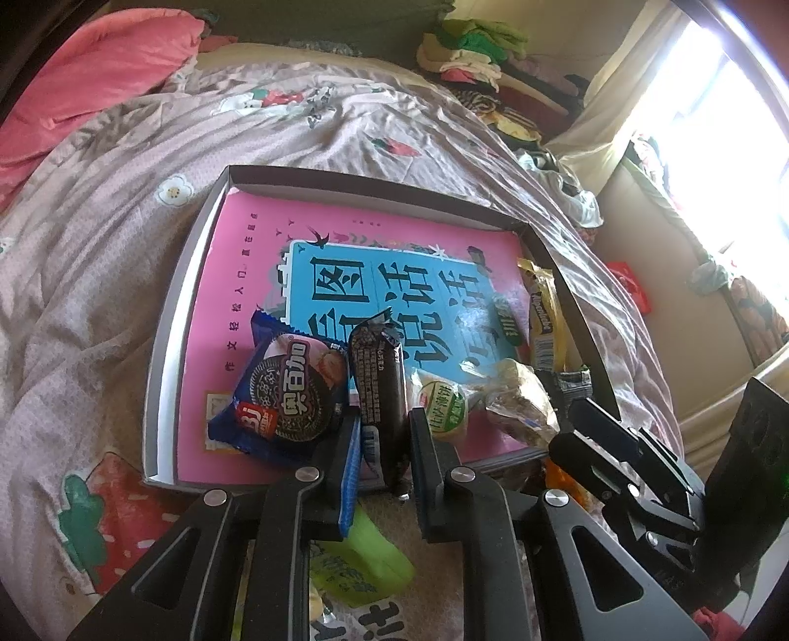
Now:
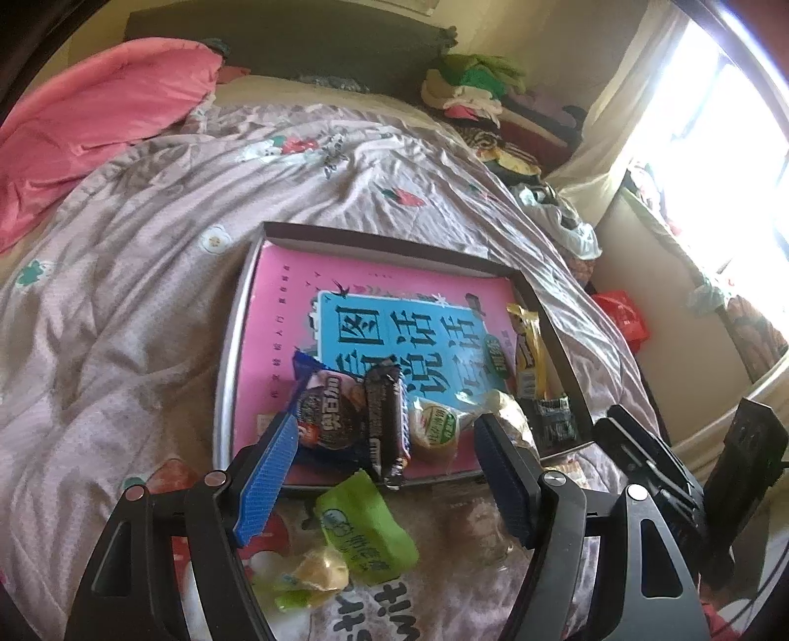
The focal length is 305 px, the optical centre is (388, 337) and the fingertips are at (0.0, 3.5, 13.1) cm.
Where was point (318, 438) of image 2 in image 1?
[276, 426]
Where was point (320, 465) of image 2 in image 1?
[282, 463]
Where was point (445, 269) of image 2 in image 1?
[444, 218]
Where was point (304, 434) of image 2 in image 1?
[258, 420]
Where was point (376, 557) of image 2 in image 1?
[358, 578]
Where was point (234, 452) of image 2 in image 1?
[179, 444]
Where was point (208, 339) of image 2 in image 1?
[153, 302]
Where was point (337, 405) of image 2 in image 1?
[302, 380]
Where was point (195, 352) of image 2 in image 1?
[137, 318]
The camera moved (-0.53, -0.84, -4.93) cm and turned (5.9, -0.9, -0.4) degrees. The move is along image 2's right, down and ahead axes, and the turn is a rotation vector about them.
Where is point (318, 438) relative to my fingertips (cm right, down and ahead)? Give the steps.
In image 1: (276, 426)
Lens distortion: small
Corrected for the turn = (276, 426) rotated by (-5.9, 0.9, 0.4) degrees = (277, 460)
Shift in x = 277 − 318 = -41 px
Pixels from centre = 277 − 388 = -111 px
Depth = (focal length × move right − pixels from centre × move ahead) / shift = (305 × (-0.53) − (-111) × (-4.93)) / (-41) = (-161.65 − 547.23) / (-41) = -708.88 / (-41) = 17.3 cm
Right of the camera ≈ -4.2 cm
Down from the camera ≈ 6.1 cm
Offset = (right, down, depth) − fingertips = (-4.2, 6.1, 17.3) − (0.0, 3.5, 13.1) = (-4.2, 2.6, 4.2) cm
Is that point where the fingertips would close? no
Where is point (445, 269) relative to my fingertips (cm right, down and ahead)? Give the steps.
In image 1: (444, 218)
Lens distortion: too large to triangulate
Depth by eye ≈ 33.4 cm
Right of the camera ≈ 6.4 cm
Down from the camera ≈ -7.7 cm
Offset = (right, down, depth) − fingertips = (6.4, -7.7, 33.4) − (0.0, 3.5, 13.1) = (6.4, -11.2, 20.3) cm
Is that point where the fingertips would close? no
